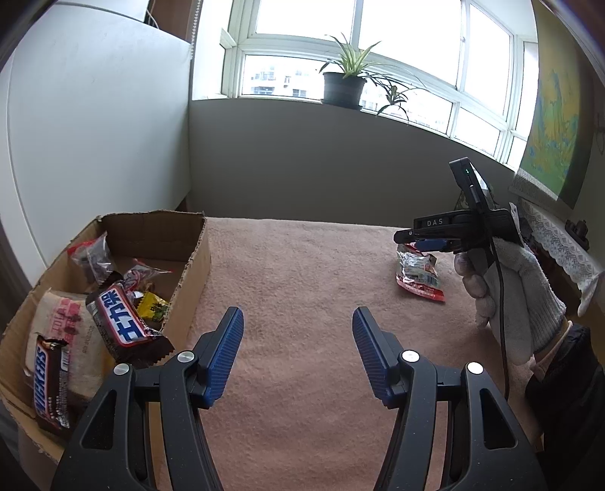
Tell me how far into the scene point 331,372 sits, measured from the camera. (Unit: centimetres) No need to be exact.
17cm
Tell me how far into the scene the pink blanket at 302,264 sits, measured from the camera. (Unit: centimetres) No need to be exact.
29cm
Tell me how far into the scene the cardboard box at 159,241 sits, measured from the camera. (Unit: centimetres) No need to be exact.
25cm
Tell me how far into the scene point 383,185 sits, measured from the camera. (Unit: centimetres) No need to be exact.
81cm
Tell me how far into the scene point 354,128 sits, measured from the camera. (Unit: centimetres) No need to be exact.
68cm
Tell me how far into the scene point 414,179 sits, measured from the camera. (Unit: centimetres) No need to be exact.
80cm
